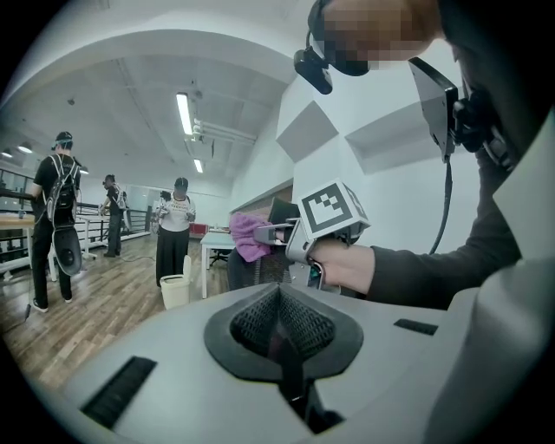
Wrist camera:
> Can you tell if the bin at pixel (174, 291) is more than 2.2 m away from the camera?
Options: Yes | No
No
> Can you tell if the white table at pixel (217, 246) is more than 1 m away from the camera?
Options: No | Yes
Yes
> Can you tell if pixel (191, 178) is more than 9 m away from the camera?
Options: No | Yes
No
> Can you tell if pixel (202, 243) is more than 0.81 m away from the camera?
Options: Yes | No
Yes
> Can you tell if pixel (251, 258) is more than 0.1 m away from the camera?
Options: Yes | No
Yes
> Can you tell if pixel (257, 155) is more than 5 m away from the camera?
Options: No | Yes
No
> the depth at pixel (216, 199)?
Options: 9.2 m | 5.0 m | 2.7 m | 1.4 m
5.0 m
